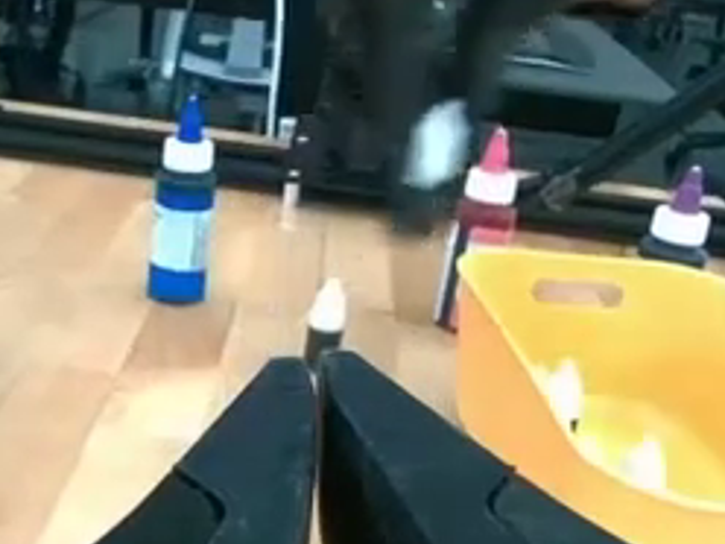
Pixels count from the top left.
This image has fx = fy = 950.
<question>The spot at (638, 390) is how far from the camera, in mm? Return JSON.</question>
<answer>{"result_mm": 495}</answer>
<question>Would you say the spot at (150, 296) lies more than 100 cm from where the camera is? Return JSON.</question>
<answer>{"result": false}</answer>
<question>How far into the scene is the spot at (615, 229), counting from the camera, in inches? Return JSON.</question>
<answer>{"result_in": 30.6}</answer>
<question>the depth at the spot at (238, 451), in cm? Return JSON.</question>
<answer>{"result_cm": 7.7}</answer>
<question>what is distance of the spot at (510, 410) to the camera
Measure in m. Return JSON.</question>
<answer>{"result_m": 0.395}</answer>
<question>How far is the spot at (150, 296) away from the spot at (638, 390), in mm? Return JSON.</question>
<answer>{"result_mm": 268}</answer>
